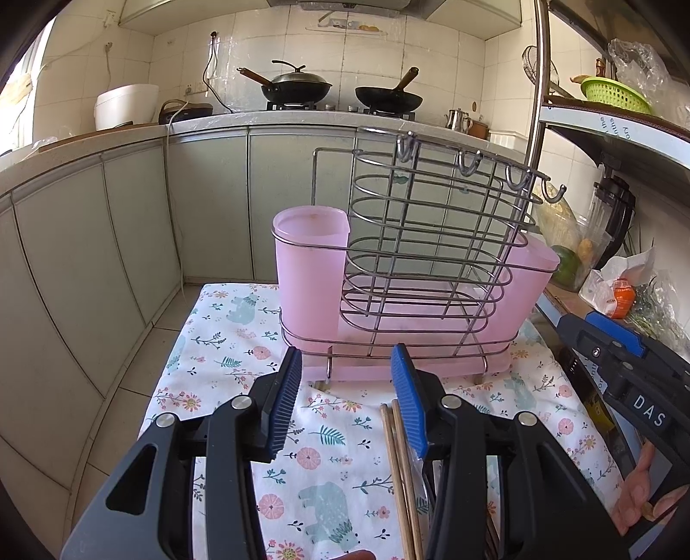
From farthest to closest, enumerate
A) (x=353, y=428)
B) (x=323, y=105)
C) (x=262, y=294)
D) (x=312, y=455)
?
(x=323, y=105) → (x=262, y=294) → (x=353, y=428) → (x=312, y=455)

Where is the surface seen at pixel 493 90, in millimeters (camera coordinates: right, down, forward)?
(837, -1095, 1027)

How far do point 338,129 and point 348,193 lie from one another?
0.817ft

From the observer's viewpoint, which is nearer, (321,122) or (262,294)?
(262,294)

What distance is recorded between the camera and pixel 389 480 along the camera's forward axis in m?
0.18

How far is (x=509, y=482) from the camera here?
47mm

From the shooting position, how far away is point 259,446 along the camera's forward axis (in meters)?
0.06

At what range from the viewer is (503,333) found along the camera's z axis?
0.815ft

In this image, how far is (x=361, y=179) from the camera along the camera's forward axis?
3.047 feet

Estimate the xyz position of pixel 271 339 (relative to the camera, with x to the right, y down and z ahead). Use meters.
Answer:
(-0.089, 0.066, 0.306)

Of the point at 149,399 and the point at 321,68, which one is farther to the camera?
the point at 321,68

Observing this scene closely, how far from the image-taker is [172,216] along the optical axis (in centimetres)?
94.6

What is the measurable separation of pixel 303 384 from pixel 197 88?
1.69 metres

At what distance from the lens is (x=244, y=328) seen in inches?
12.27

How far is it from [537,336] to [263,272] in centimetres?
104.4

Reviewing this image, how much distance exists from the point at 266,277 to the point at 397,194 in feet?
2.15

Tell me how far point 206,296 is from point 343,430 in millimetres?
269

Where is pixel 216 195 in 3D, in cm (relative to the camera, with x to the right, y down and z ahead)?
(-50.9, -34.9, 92.2)

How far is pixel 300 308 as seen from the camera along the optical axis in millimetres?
218

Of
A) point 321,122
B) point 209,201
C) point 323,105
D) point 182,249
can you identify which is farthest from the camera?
point 323,105

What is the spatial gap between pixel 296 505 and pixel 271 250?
3.301 feet

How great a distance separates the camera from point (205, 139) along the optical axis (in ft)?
2.60

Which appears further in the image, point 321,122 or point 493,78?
point 493,78
